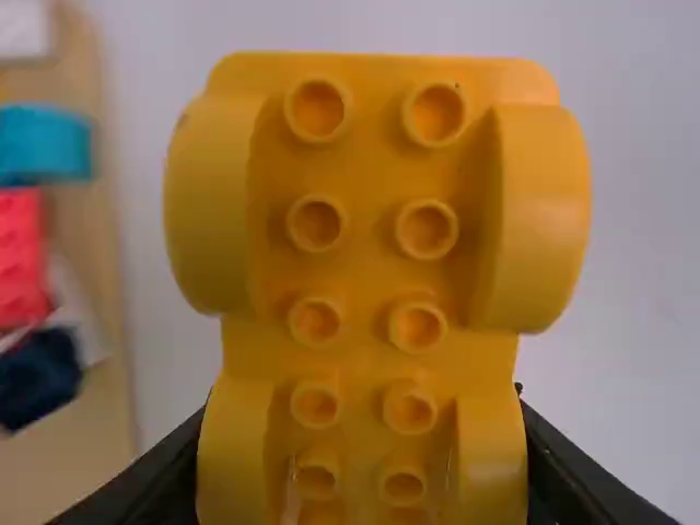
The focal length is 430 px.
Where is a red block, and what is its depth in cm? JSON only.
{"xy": [19, 257], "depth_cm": 19.9}
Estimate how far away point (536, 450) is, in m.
0.072
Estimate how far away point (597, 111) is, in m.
0.278
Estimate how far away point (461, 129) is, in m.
0.064
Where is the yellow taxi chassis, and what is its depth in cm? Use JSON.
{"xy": [372, 264], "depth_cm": 7.0}
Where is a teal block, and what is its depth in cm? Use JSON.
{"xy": [44, 146], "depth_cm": 20.1}
